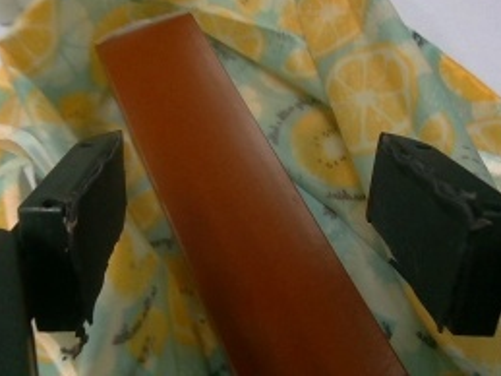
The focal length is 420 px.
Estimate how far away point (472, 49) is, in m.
0.275
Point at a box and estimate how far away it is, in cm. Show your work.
Position in the image: (233, 192)
Edge pixels: (184, 251), (293, 185)
Size in the image = sqrt((293 - 184)^2 + (251 - 185)^2) = 127 px
Physical size: about 4.7 cm
Depth = focal length * physical size / size in the image = 420 * 4.7 / 127 = 15.5 cm
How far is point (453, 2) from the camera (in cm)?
29.7
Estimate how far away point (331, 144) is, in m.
0.223
